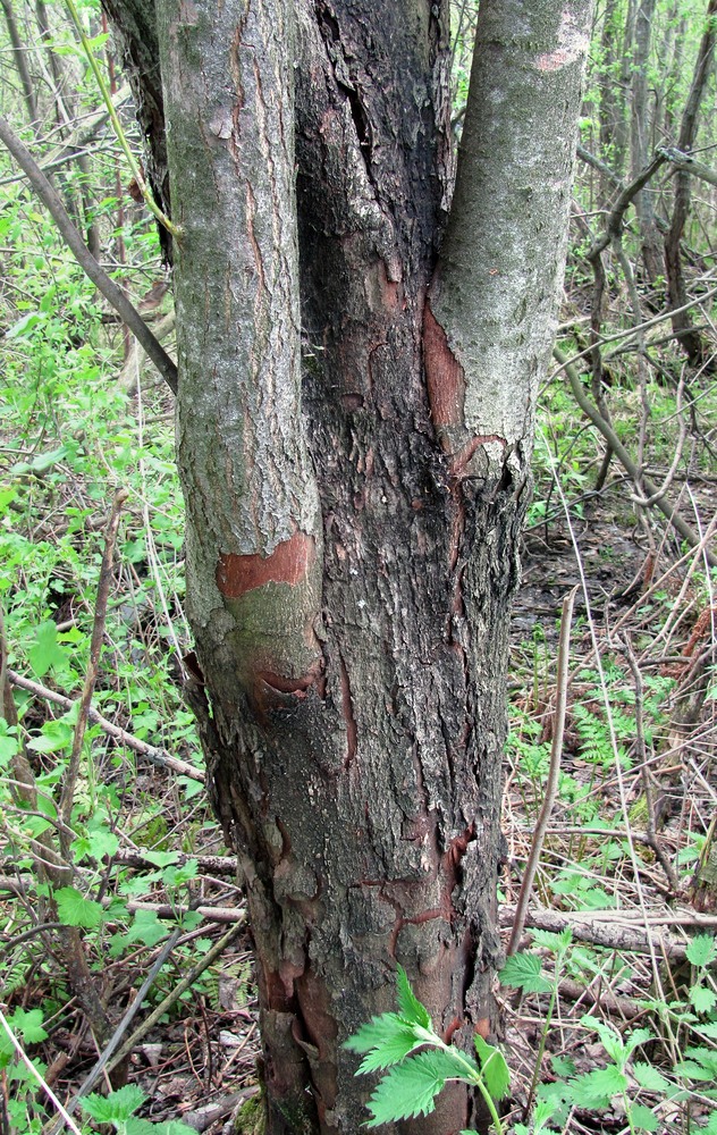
Question: Measure how much further back the fallen stick at (111, 729) is relative to the point at (413, 289).
Answer: 0.478 m.

Question: Quick one: depth of the serrated leaf at (410, 1087)?
Answer: 0.749 m.

Question: Tell me the distance from the viewpoint to the thin twig at (93, 666).
Answer: 0.959 m.

Question: If I'm looking through this camera, how far away is the point at (446, 456)?
Answer: 0.807 m.

Question: If you stretched a string from the thin twig at (93, 666) straight to the point at (221, 674), how long would it be?
Answer: 0.212 m.

Question: Estimate the distance from the camera to the point at (221, 674).
Answer: 0.799 m.

Question: how far between the fallen stick at (111, 729) and the serrated leaf at (410, 1087)
Answer: 0.648 m.

